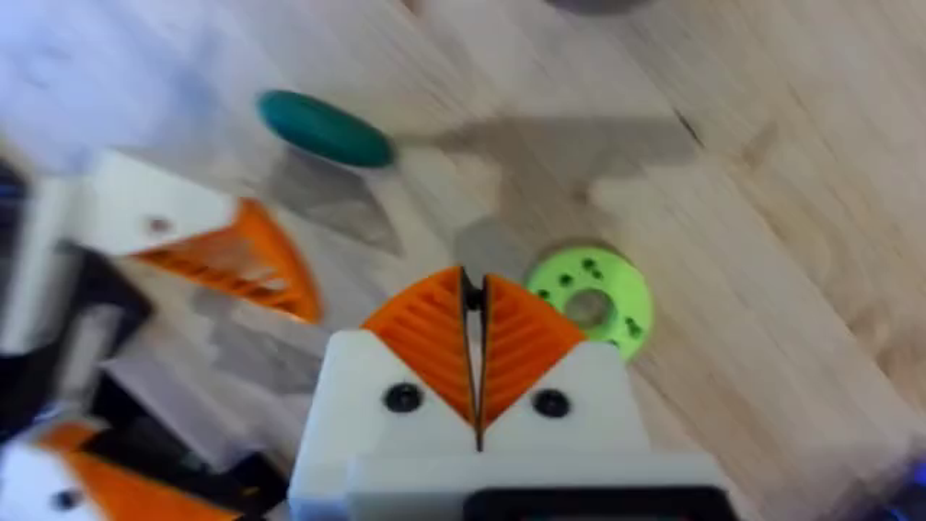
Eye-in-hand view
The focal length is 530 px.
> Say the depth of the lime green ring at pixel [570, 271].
36.6 centimetres
